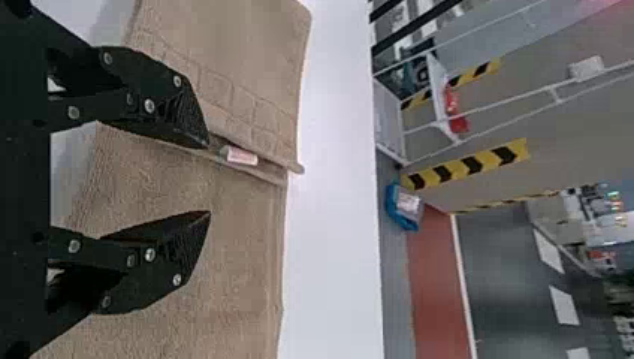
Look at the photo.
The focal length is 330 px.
The distance of point (552, 229) from the small white tag at (239, 156) is about 8.00 m.
The Euclidean distance from point (582, 162) to point (591, 118) measures 0.38 m.
Seen from the camera, point (30, 323) lies at a depth of 0.10 m.
